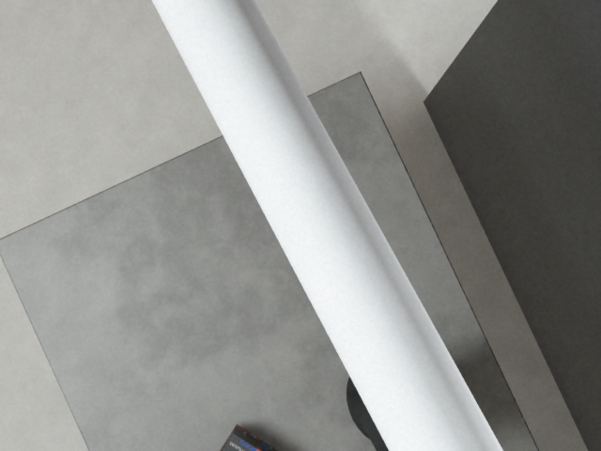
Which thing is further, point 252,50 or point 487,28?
point 487,28

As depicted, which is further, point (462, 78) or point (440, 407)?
point (462, 78)

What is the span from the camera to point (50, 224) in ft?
4.48

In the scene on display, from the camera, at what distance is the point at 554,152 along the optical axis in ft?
4.76

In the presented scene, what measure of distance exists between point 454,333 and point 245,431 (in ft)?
0.96

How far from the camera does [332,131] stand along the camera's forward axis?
1369 mm

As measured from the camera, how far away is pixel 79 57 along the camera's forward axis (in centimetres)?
225.3

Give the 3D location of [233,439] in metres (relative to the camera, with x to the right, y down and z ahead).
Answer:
(-0.081, 0.258, 1.285)

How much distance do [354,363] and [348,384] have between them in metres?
0.52

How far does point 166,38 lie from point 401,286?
1.54m

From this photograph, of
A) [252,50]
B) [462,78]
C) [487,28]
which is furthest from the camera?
[462,78]

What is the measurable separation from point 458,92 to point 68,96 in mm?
859

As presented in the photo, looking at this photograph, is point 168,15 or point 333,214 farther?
point 168,15

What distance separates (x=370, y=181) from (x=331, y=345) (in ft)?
0.70

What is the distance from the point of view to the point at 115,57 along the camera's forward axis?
7.390 ft

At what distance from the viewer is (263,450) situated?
1.29m

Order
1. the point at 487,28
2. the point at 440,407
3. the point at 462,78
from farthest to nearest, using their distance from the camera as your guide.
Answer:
the point at 462,78, the point at 487,28, the point at 440,407

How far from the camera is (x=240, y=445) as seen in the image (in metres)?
1.28

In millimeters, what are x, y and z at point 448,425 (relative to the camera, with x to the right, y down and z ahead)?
(109, 146, 781)

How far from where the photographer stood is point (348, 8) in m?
2.25

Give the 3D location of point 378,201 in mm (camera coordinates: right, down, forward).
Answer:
(101, -31, 1365)

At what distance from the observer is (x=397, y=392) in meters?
0.79

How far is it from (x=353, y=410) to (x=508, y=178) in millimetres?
631
